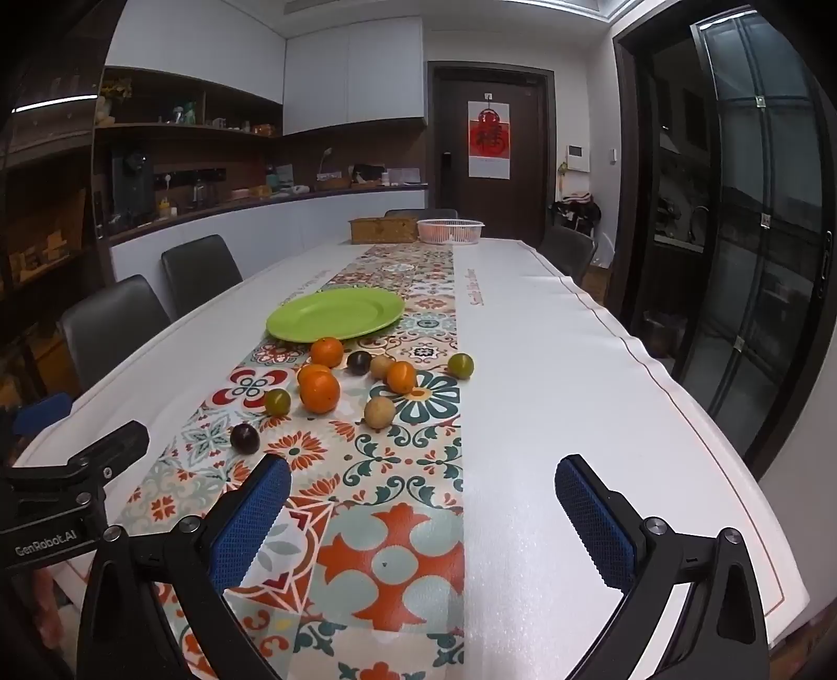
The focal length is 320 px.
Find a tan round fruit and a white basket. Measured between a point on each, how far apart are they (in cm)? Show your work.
Tan round fruit: at (379, 411), depth ≈ 27.3 cm
White basket: at (440, 232), depth ≈ 113.2 cm
Offset across the image ≈ 52.7 cm
Depth offset = 113.2 - 27.3 = 85.9 cm
Total distance = √(offset across the image² + depth offset²) = √(52.7² + 85.9²) = 100.8 cm
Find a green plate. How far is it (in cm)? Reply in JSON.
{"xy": [335, 313], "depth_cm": 51.9}
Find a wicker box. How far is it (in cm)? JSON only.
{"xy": [367, 230], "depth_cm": 116.9}
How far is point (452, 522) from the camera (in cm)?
19.8
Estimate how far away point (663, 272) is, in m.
1.706
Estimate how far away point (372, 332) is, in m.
0.457
